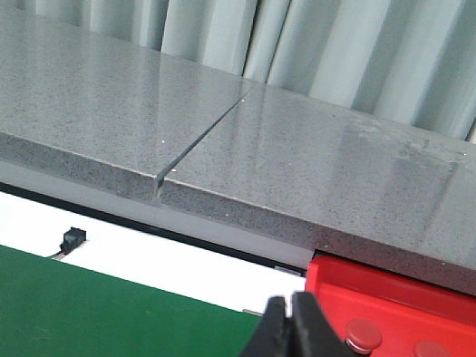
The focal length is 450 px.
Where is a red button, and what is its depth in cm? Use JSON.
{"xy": [364, 334], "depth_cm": 43.5}
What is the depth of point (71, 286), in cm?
41.0
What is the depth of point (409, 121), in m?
1.151
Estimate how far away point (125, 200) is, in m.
0.614
